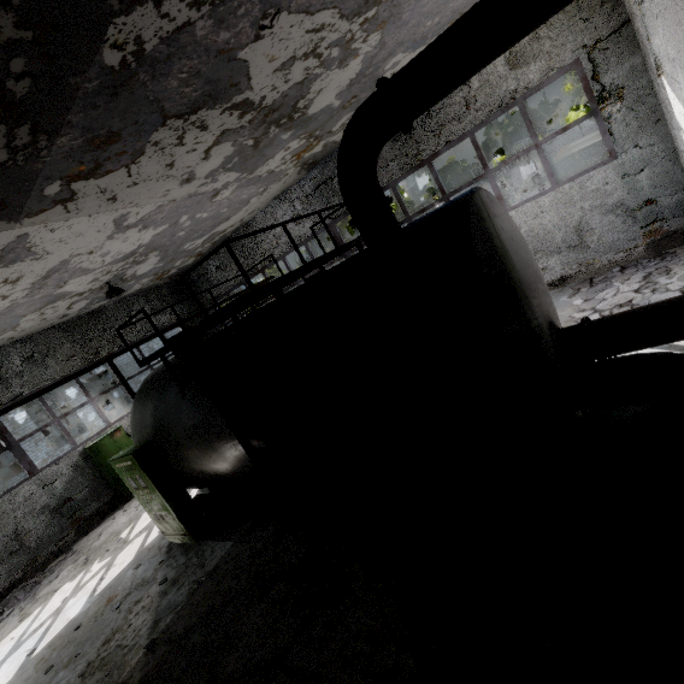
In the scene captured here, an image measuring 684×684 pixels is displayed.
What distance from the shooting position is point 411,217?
12.3 m

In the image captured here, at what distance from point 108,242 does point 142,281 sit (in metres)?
6.36

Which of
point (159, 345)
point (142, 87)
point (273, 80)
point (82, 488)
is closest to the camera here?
point (142, 87)

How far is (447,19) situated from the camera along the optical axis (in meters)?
7.84

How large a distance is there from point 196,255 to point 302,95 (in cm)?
1038

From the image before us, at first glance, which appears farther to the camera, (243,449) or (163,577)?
(163,577)

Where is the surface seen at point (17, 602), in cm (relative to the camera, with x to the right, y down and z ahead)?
(-900, 723, 1065)

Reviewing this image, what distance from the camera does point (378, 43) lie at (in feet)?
23.7

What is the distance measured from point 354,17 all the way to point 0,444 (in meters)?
57.5

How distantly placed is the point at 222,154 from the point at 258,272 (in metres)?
8.38

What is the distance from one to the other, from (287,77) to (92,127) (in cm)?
328

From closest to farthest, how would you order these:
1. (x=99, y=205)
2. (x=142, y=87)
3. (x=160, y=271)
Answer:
(x=142, y=87) < (x=99, y=205) < (x=160, y=271)

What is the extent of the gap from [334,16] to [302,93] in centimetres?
190

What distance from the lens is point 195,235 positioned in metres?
13.1

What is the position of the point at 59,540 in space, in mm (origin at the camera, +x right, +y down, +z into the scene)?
(-9308, 6525, 12647)

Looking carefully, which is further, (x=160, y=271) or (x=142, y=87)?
(x=160, y=271)

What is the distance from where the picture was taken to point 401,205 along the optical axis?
12296 millimetres

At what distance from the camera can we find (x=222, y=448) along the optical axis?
23.9 ft

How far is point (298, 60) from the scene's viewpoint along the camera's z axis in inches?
247

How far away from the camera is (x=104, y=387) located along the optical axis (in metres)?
38.2

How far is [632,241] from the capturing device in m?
9.92

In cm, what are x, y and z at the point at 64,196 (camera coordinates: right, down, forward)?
(-460, -240, 632)

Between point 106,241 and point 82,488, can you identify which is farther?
point 82,488
